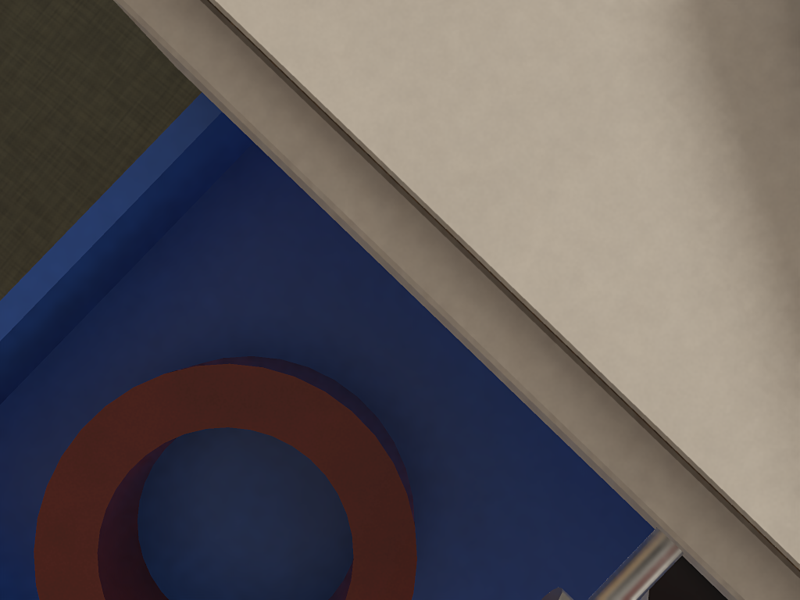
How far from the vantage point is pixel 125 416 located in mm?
314

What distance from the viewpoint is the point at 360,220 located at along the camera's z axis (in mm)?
199

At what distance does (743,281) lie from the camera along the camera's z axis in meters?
0.19

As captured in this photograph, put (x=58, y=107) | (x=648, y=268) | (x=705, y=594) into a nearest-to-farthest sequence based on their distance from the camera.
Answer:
(x=648, y=268) → (x=705, y=594) → (x=58, y=107)

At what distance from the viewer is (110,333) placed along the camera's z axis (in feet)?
1.19

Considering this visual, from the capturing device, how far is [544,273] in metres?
0.19

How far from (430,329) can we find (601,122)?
7.13 inches

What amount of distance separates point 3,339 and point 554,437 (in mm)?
180

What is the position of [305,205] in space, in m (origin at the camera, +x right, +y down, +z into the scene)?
(-0.033, -0.033, 0.362)

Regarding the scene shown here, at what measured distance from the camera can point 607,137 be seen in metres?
0.19

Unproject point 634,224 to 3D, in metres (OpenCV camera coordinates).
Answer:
(0.042, -0.013, 0.188)

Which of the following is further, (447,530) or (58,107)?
(58,107)

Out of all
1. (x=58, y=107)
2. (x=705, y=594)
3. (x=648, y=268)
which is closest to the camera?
(x=648, y=268)

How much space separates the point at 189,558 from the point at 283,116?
0.690 feet

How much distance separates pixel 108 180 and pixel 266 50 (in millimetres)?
479

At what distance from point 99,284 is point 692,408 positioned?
8.56 inches

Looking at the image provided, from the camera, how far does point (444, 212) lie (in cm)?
18.8

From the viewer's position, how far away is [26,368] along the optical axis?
0.35 meters

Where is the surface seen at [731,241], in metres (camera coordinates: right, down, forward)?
(0.059, -0.010, 0.188)

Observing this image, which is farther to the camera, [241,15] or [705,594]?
[705,594]

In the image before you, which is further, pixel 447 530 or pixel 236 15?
pixel 447 530

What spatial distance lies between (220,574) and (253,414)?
0.258 ft

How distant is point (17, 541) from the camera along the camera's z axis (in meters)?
0.36
